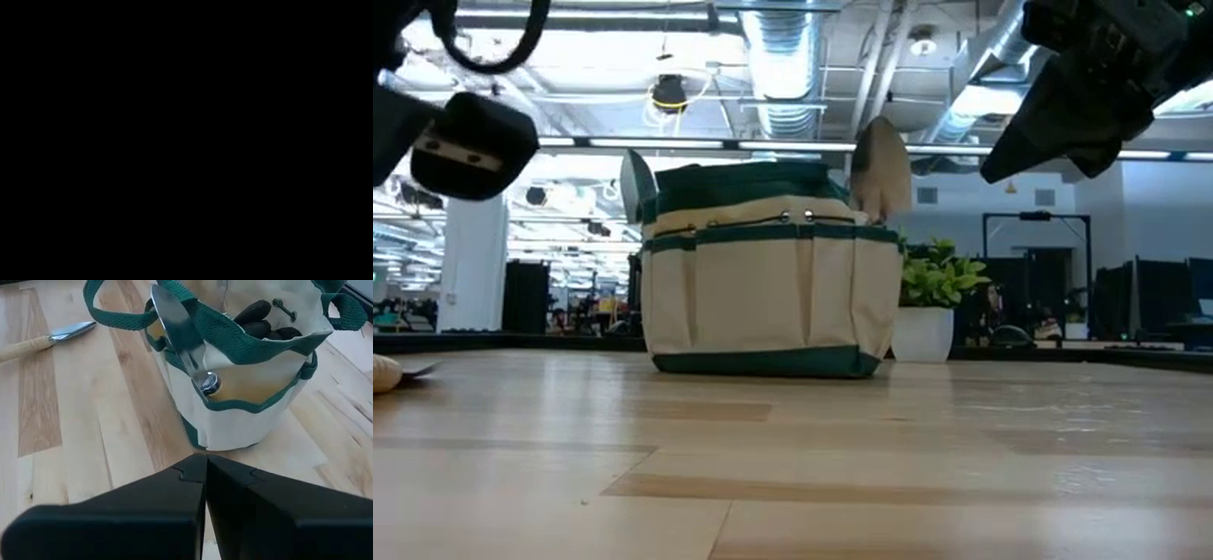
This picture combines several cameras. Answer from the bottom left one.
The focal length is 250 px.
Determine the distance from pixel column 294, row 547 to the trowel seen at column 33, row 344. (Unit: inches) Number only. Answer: 16.2
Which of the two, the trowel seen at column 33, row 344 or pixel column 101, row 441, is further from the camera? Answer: trowel seen at column 33, row 344
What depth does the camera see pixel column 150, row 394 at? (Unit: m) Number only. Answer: 0.319
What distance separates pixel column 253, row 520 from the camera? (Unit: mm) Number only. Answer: 61
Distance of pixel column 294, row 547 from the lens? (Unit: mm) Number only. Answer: 44
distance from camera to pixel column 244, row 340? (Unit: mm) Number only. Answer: 160
